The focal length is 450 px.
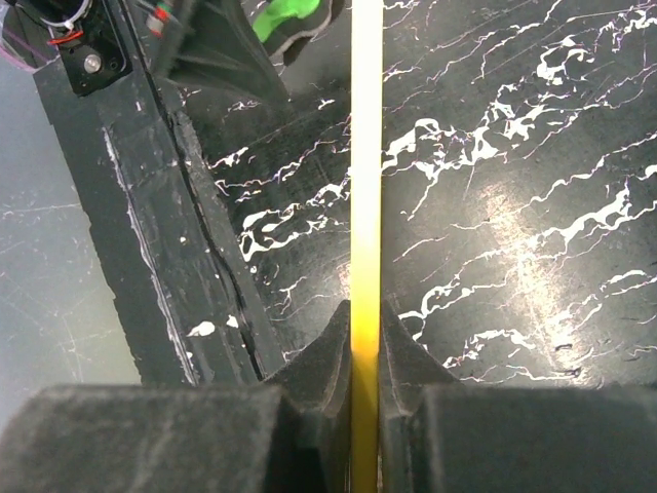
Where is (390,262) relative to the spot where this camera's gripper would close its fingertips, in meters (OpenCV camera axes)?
(0.049, -0.005, 0.243)

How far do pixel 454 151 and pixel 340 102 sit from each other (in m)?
0.116

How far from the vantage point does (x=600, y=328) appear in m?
0.338

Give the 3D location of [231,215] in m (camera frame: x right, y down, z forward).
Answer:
(-0.092, -0.030, 0.441)

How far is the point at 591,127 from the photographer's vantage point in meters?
0.347

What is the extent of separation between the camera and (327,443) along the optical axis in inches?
1.91

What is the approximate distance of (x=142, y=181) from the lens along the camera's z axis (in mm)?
474

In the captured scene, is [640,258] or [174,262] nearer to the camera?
[640,258]

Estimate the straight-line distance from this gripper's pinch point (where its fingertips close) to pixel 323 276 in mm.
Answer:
262

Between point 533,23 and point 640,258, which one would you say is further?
point 533,23

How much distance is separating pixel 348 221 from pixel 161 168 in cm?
20.4

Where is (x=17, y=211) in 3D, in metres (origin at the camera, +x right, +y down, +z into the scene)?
(-0.339, -0.039, 0.519)

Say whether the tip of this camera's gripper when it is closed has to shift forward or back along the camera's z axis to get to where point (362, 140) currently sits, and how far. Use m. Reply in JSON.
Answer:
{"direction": "back", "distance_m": 0.057}

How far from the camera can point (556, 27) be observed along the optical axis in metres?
0.359

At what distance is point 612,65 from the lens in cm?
34.5

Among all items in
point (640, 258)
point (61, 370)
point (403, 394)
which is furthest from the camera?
point (61, 370)

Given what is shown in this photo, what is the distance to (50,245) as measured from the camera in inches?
19.81

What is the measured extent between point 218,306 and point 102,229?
154 mm

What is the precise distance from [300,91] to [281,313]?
0.210 metres

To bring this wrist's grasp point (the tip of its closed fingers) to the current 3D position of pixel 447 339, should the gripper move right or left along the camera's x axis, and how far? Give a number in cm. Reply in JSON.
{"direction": "right", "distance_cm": 9.6}

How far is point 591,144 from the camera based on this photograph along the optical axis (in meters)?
0.347

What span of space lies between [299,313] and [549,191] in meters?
0.244

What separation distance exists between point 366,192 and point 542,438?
0.068 m

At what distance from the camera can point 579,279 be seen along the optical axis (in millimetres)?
345

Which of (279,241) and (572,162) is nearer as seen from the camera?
(572,162)

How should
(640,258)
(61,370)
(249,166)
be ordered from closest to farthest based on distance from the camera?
(640,258)
(249,166)
(61,370)

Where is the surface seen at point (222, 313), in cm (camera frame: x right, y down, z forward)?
(-10.2, 6.5, 44.2)
